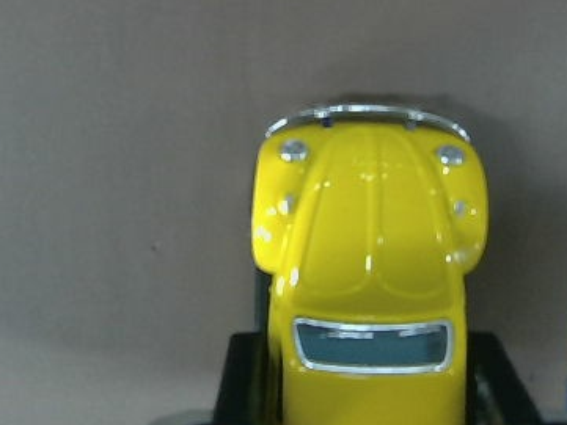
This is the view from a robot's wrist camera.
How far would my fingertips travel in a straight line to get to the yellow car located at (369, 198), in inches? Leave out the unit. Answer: 1.8
